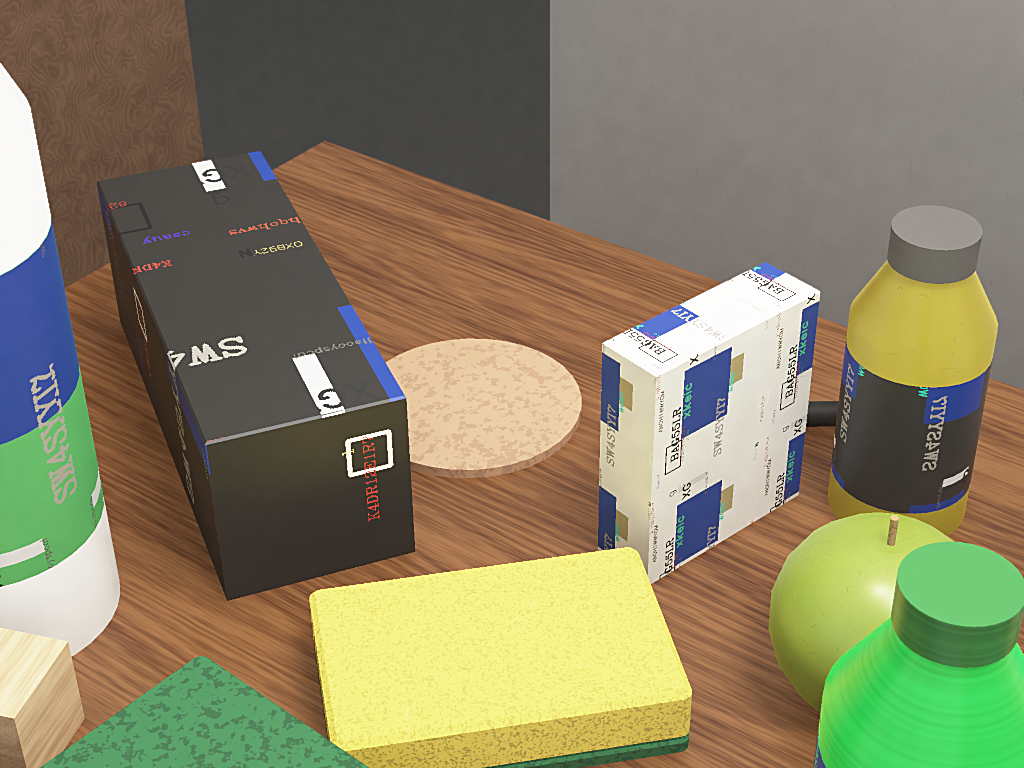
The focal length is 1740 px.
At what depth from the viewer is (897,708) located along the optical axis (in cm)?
41.5

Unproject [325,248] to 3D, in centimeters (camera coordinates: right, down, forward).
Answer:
(-8.7, -6.3, 80.8)

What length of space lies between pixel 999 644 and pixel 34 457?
0.30 metres

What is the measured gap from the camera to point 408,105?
2.29 metres

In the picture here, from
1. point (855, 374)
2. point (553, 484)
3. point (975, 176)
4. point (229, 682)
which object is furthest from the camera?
point (975, 176)

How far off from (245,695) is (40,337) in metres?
0.12

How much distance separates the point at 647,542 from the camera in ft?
1.98

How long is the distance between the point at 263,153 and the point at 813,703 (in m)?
1.74

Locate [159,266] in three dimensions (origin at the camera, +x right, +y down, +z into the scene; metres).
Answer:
(-0.134, -0.045, 0.662)

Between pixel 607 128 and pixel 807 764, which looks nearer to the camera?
pixel 807 764

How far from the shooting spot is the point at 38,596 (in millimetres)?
568

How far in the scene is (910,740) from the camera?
41.3cm

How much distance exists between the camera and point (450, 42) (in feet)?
8.05

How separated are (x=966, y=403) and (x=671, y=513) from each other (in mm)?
108

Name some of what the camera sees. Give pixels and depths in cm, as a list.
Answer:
- box [705, 417]: 59.1 cm

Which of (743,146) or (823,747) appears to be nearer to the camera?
(823,747)

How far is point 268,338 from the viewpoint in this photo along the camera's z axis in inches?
24.43

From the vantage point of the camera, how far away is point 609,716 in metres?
0.53
